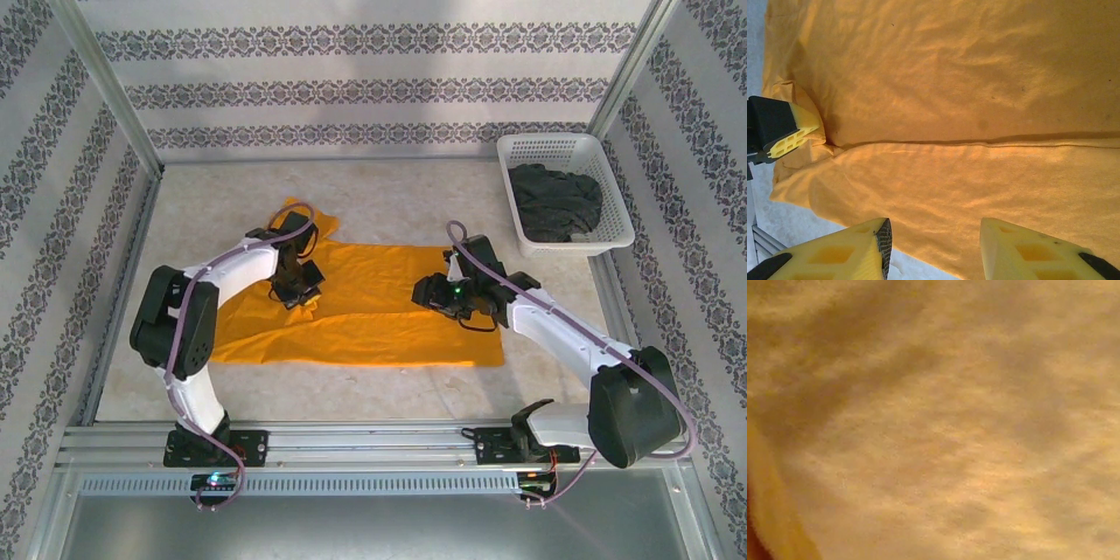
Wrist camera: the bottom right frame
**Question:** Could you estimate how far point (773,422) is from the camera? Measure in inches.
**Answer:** 4.0 in.

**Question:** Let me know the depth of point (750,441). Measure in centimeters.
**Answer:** 9.8 cm.

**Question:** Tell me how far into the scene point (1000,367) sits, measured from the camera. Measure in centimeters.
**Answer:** 11.7 cm.

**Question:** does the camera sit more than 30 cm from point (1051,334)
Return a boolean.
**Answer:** False

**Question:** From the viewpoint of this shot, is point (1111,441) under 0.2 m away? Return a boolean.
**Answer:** True

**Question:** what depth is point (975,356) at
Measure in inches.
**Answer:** 4.5 in.

